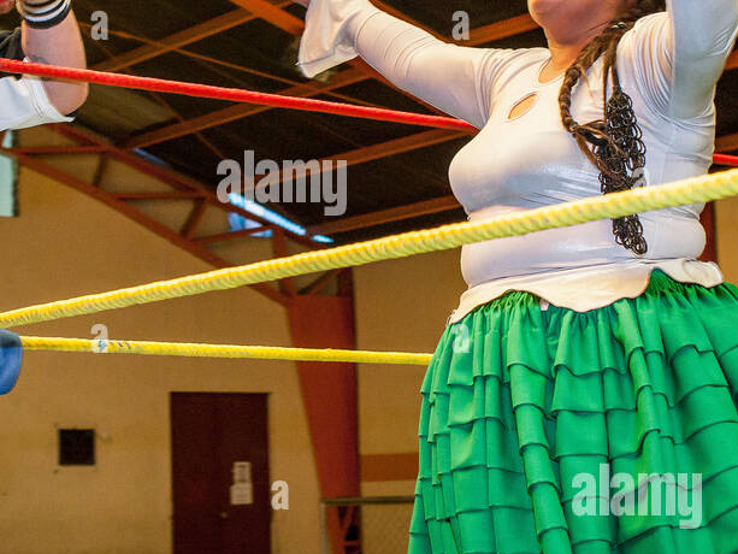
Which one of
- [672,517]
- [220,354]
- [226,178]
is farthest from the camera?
[226,178]

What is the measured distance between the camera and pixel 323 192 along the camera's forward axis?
11913 millimetres

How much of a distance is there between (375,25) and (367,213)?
988 cm

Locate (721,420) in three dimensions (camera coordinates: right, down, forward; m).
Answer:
(0.36, 0.15, 1.42)

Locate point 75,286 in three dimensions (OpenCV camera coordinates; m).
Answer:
(-2.61, 0.08, 12.02)

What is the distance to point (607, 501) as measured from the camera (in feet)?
4.66

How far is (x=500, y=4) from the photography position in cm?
835

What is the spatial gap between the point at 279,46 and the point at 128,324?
3318 millimetres

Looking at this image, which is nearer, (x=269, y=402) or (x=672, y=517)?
(x=672, y=517)

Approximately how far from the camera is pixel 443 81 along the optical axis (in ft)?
5.97

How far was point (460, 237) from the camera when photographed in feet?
3.69

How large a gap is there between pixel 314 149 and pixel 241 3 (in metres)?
2.53

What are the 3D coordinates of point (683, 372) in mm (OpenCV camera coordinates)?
(326, 99, 1450)

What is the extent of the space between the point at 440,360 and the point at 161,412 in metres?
11.0

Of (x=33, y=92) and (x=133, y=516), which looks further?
(x=133, y=516)

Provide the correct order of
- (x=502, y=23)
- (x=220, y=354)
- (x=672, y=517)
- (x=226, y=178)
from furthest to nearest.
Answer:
(x=226, y=178) → (x=502, y=23) → (x=220, y=354) → (x=672, y=517)

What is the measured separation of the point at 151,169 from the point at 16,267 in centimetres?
160

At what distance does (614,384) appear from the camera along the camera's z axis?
146cm

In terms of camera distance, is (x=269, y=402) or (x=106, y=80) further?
(x=269, y=402)

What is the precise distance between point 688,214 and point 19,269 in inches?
416

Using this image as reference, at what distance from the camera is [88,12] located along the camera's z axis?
980cm

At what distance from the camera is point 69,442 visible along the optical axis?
11.7 meters

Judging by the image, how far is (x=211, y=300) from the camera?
1241 cm
